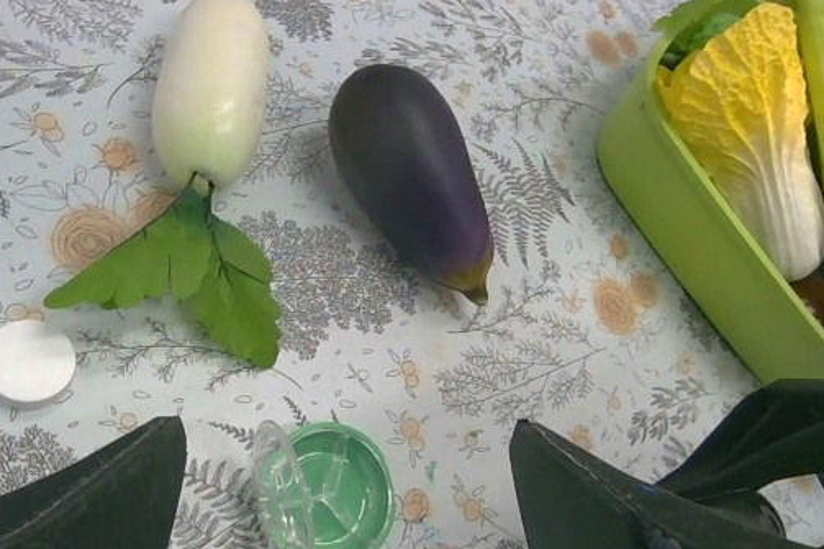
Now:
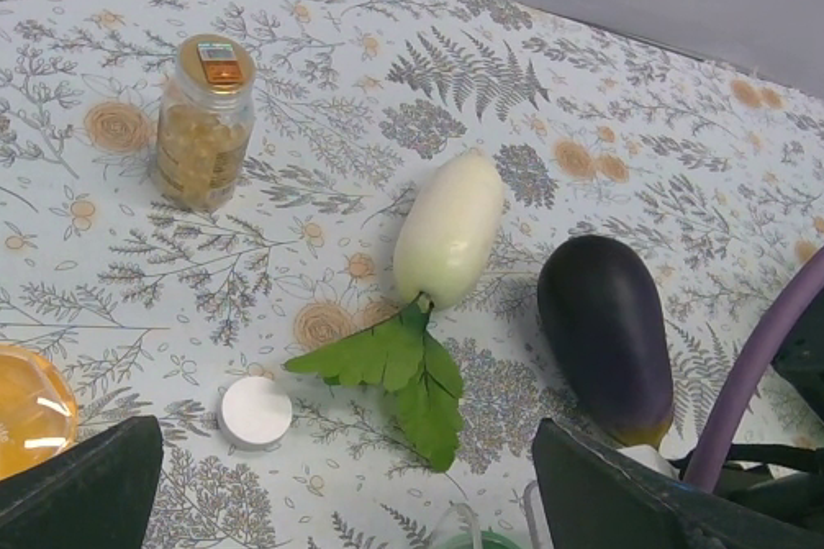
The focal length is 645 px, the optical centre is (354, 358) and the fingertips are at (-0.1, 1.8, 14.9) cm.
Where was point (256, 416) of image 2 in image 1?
[30, 367]
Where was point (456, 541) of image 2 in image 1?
[292, 439]
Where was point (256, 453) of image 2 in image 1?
[45, 409]
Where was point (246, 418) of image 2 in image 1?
[18, 373]
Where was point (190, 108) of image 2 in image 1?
out of view
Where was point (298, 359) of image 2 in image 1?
[62, 289]
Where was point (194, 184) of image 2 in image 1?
out of view
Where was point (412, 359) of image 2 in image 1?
[199, 256]
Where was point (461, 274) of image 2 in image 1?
[234, 142]
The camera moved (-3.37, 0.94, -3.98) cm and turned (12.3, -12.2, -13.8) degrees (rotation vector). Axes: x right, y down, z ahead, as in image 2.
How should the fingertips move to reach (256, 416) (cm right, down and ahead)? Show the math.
Same point in image 1: (30, 367)
Lens distortion: small
With the camera's turn undone = (30, 367) rotated by (-12.3, 12.2, 13.8) degrees = (174, 443)
Disparity in x = 174 - 256 = -82 px
Pixels from centre = 174 - 354 = -180 px
Depth = (focal length * move right - pixels from centre * move ahead) / disparity = (645 * (-3.37) - (-180) * (-3.98)) / (-82) = (-2173.65 - 716.4) / (-82) = -2890.05 / (-82) = 35.2 cm
Right of the camera = (x - centre x) * depth / focal length = (256 - 354) * 35.2 / 645 = -5.3 cm
Down from the camera = (y - centre y) * depth / focal length = (416 - 358) * 35.2 / 645 = 3.2 cm
From the fingertips = (right, down, depth) - fingertips = (-5.3, 3.2, 35.2) - (-0.1, 1.8, 14.9) = (-5.2, 1.4, 20.3) cm
Between the fingers? no
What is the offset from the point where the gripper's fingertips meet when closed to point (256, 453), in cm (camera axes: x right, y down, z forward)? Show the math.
Same point in image 1: (45, 409)
Lens distortion: small
With the camera's turn undone = (45, 409) rotated by (-12.3, 12.2, 13.8) degrees = (174, 486)
Disparity in x = 174 - 256 = -82 px
Pixels from centre = 174 - 354 = -180 px
Depth = (focal length * move right - pixels from centre * move ahead) / disparity = (645 * (-3.37) - (-180) * (-3.98)) / (-82) = (-2173.65 - 716.4) / (-82) = -2890.05 / (-82) = 35.2 cm
Right of the camera = (x - centre x) * depth / focal length = (256 - 354) * 35.2 / 645 = -5.3 cm
Down from the camera = (y - centre y) * depth / focal length = (453 - 358) * 35.2 / 645 = 5.2 cm
From the fingertips = (right, down, depth) - fingertips = (-5.3, 5.2, 35.2) - (-0.1, 1.8, 14.9) = (-5.2, 3.4, 20.3) cm
Between the fingers? no
